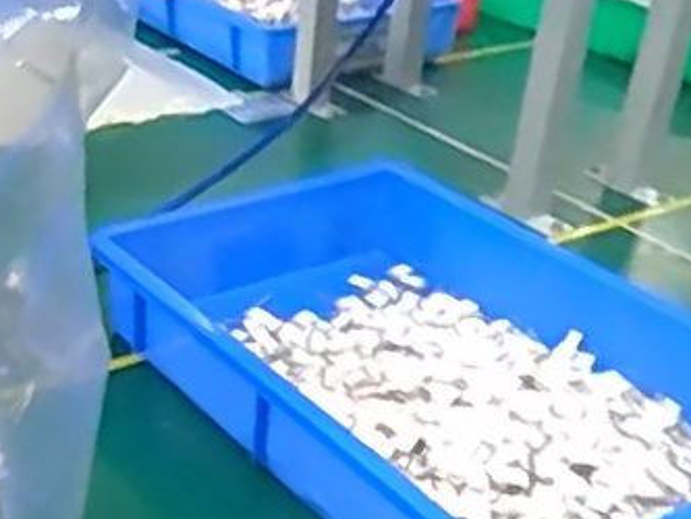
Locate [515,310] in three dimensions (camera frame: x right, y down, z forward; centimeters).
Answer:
(11.9, 3.9, 88.9)

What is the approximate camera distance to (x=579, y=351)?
2.750 feet

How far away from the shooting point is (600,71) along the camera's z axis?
1.204 meters

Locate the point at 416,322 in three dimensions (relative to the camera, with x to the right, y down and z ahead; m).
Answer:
(0.048, 0.047, 0.876)

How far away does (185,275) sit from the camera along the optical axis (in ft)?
2.918

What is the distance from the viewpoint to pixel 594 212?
109.9cm

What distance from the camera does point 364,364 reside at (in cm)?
81.3

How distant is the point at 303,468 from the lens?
0.680 m

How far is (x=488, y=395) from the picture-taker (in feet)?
2.453

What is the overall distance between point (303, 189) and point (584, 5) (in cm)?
26.2

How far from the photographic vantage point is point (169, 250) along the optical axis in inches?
34.90

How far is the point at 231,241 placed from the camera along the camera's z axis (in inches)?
36.79

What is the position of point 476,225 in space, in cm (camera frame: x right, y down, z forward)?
(9.5, -2.4, 93.3)

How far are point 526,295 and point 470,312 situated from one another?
4.1cm
